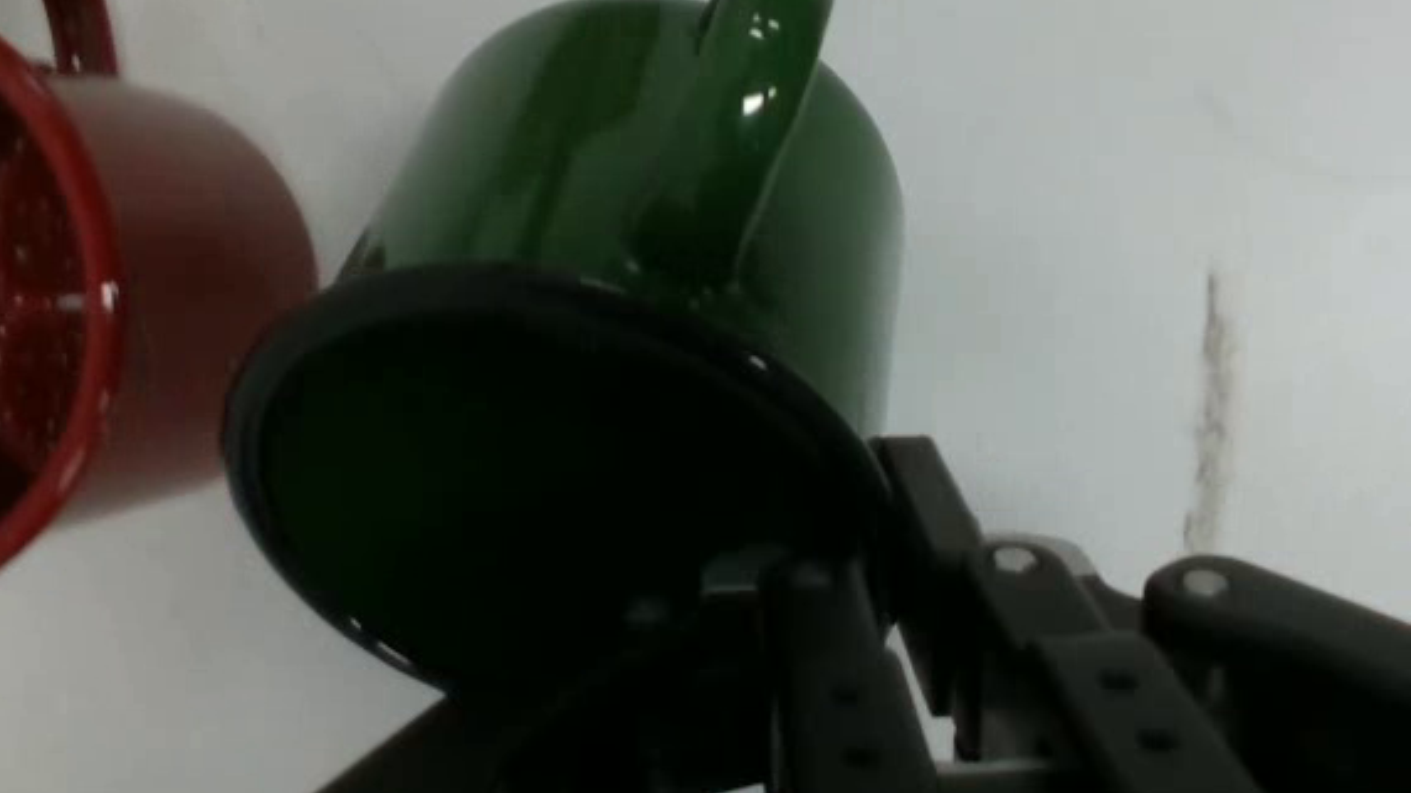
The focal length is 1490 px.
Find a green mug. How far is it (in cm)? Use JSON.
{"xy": [584, 376], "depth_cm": 22.4}
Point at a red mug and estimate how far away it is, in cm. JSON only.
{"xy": [85, 203], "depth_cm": 21.4}
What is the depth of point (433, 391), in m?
0.218
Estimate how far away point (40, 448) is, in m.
0.308
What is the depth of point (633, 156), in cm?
17.6
